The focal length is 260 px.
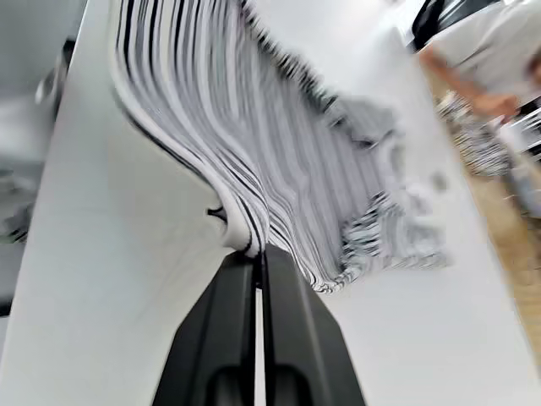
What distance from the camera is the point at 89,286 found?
0.483ft

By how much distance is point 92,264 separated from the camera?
0.151m

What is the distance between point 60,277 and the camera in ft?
0.468

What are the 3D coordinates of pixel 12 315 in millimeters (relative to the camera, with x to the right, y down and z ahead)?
(-129, 47, 127)

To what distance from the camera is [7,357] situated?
11.9cm

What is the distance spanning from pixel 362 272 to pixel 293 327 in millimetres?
208

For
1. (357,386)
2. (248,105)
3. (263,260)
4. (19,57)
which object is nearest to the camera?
(357,386)

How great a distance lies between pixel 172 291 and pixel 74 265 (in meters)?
0.056

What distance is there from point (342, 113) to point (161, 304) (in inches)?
12.25

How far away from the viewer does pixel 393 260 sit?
273mm

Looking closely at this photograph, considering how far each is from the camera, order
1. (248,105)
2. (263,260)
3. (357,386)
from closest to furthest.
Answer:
1. (357,386)
2. (263,260)
3. (248,105)

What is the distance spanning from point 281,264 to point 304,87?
0.952 ft

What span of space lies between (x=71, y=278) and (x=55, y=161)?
0.074 meters

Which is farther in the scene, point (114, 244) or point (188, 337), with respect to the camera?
point (114, 244)

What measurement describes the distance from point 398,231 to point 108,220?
0.278 metres

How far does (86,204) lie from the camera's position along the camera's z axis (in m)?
0.160

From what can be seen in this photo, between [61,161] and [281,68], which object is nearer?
[61,161]

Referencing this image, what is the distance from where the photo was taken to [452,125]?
2.054 feet

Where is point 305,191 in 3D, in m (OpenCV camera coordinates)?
(0.036, -0.029, 0.245)

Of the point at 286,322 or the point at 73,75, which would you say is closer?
the point at 286,322

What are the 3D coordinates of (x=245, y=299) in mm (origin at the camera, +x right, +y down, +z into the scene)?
(-6, 21, 68)

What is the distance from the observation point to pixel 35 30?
0.143 m

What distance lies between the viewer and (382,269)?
0.880 feet
